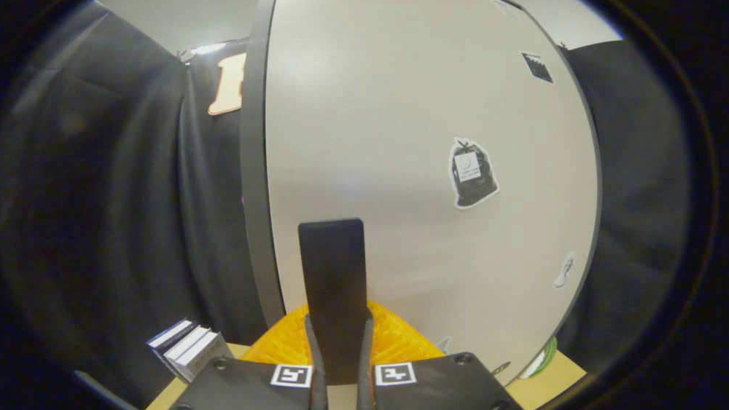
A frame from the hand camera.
Question: How far is the spot at 233,184 from me, looking through this camera (inches)? Return JSON.
Answer: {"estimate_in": 28.1}

Question: Calculate the distance from the spot at 233,184 to the spot at 212,123. Measure in inches. Return JSON.
Answer: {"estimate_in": 11.6}

Question: How far into the scene is the spot at 224,109, counting from the camera (inches)? Return JSON.
Answer: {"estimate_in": 27.7}

